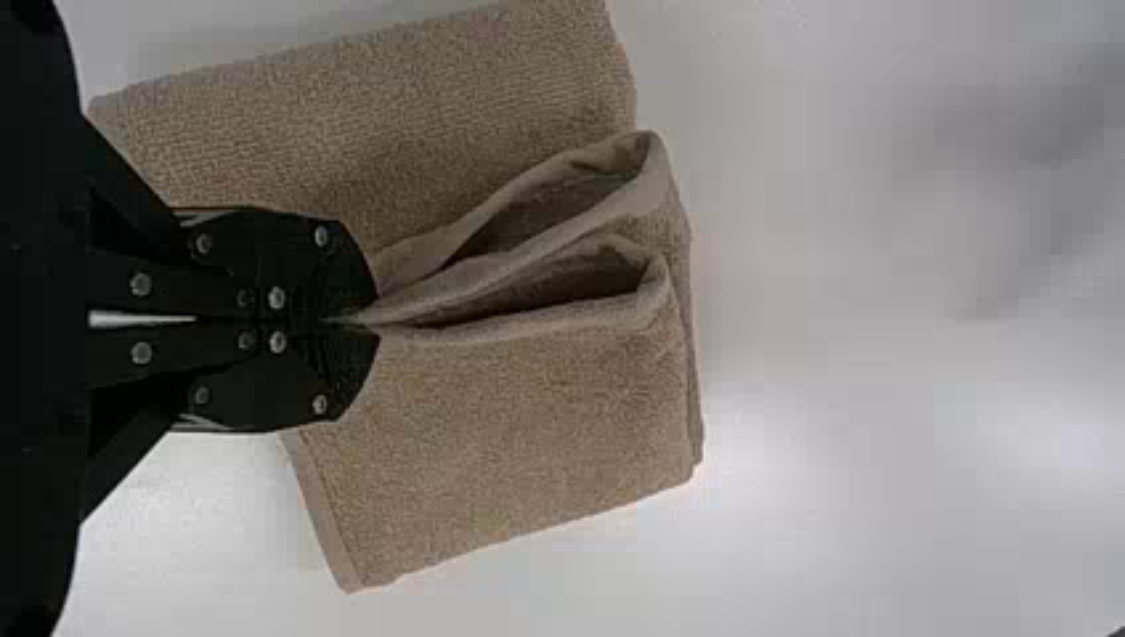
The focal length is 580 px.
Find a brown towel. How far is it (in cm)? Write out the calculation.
Position in the image: (521, 423)
Edges: (346, 39), (510, 538)
Apparent span = √((510 - 346)² + (538 - 39)²) = 525 px
Actual span ≈ 22.5 cm
Distance from the camera = focal length × actual span / apparent span = 580 × 22.5 / 525 = 24.9 cm
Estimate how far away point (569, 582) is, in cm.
34.1
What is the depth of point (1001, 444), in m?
0.39
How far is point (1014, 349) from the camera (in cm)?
35.8
